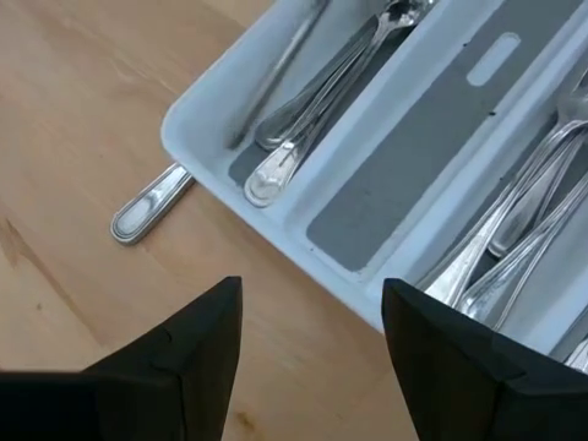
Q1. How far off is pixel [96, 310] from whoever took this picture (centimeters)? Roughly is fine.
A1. 20

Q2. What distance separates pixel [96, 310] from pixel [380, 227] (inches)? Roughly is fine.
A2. 6

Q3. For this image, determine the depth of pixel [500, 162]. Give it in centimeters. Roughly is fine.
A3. 18

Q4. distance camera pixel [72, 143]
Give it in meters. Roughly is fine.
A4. 0.24

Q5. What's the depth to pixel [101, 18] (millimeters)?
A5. 274

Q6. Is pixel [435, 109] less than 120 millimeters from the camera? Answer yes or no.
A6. No

